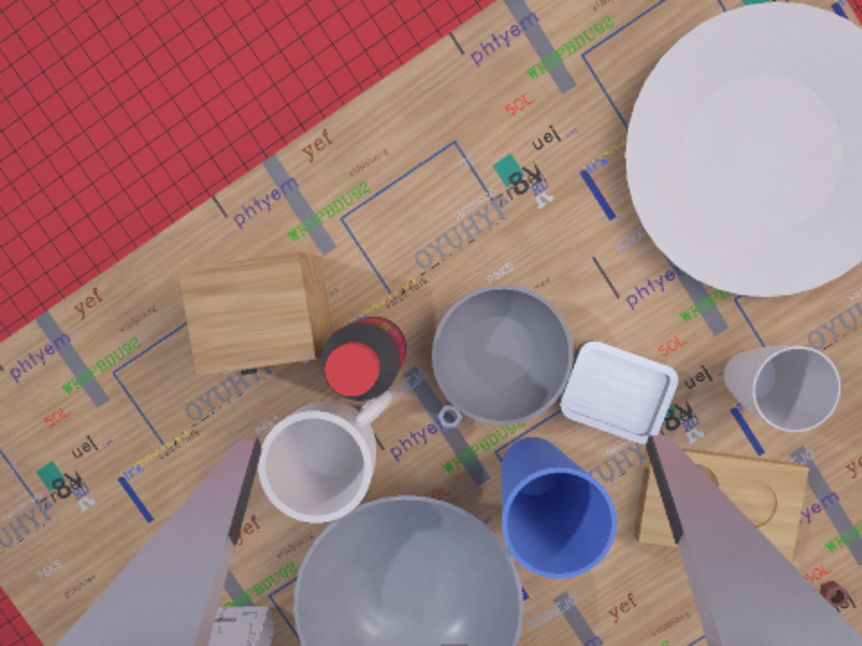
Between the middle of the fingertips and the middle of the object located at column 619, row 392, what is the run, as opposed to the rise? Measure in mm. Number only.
135
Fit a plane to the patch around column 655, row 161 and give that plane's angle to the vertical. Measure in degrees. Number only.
73
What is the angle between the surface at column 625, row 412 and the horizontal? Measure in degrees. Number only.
0
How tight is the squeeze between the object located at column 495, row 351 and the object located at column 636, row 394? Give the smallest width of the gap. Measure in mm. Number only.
12
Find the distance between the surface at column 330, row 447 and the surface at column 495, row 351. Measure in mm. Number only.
147
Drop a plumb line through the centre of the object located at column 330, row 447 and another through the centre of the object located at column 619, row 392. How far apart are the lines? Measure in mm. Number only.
219
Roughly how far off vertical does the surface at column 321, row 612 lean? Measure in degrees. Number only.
32
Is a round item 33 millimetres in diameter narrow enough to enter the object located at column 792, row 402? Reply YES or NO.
YES.
